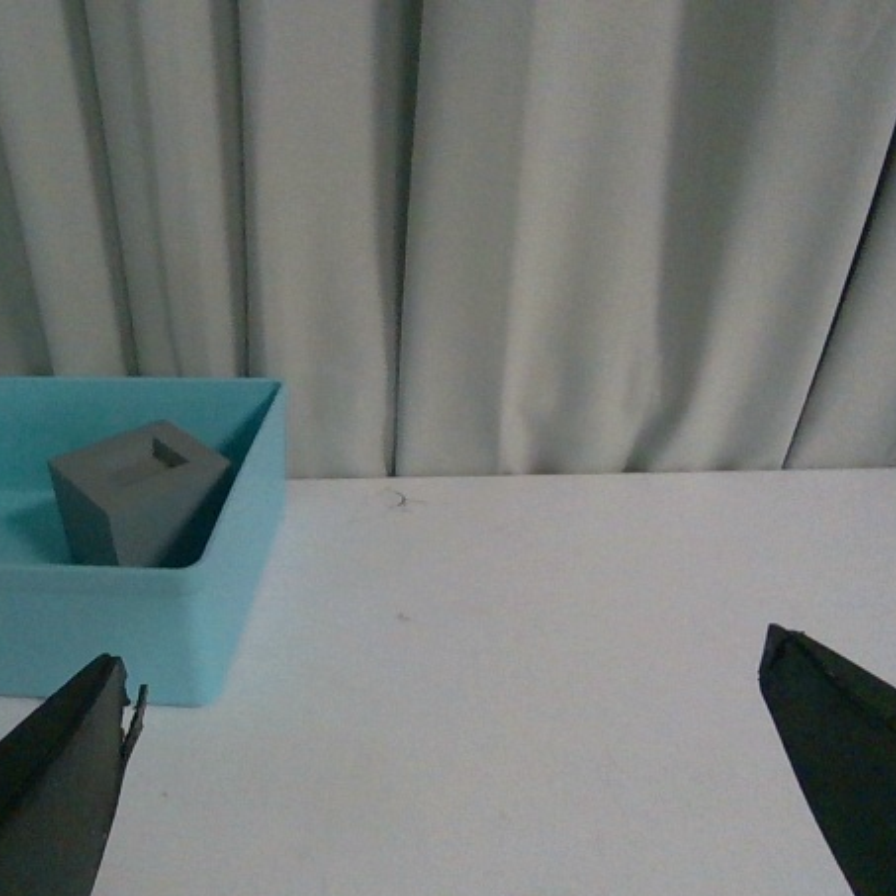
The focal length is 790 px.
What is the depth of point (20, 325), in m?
0.604
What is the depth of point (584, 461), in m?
0.663
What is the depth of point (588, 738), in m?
0.425
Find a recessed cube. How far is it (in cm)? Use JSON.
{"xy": [135, 493], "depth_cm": 48.3}
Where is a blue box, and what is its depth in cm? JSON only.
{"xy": [175, 637], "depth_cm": 40.9}
